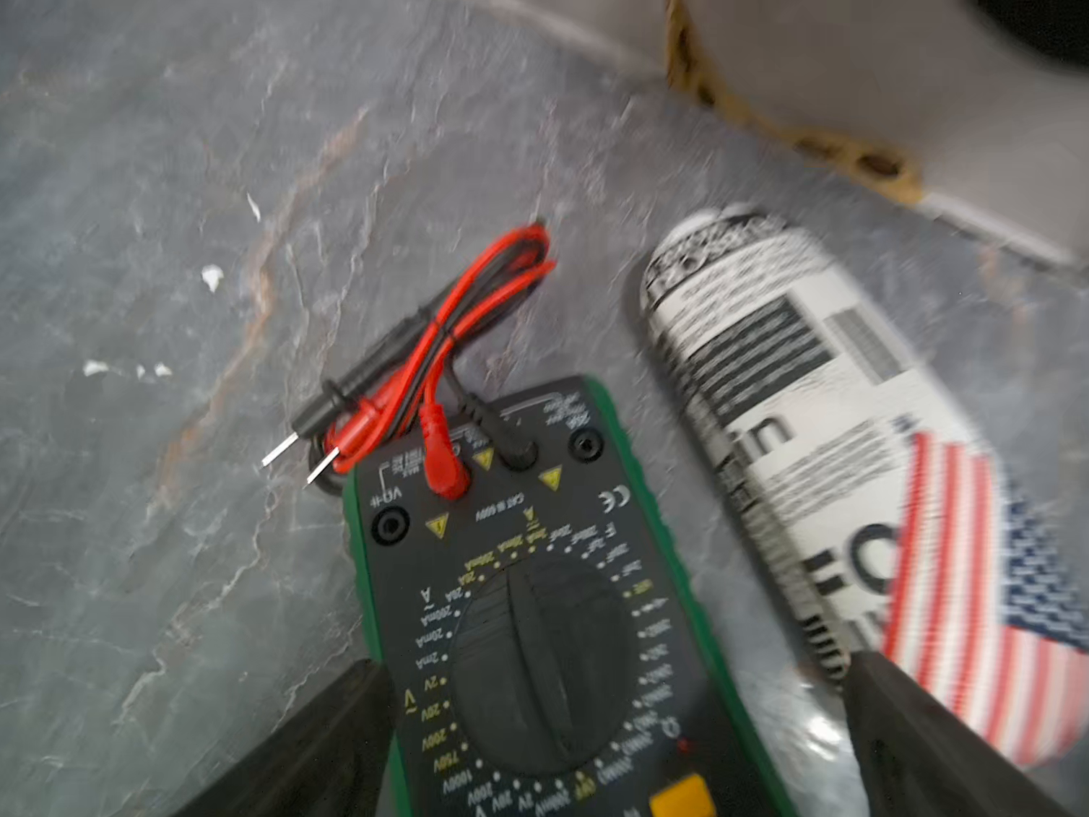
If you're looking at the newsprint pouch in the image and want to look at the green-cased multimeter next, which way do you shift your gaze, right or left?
Left
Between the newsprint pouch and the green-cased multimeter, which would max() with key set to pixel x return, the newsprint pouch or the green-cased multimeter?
The newsprint pouch
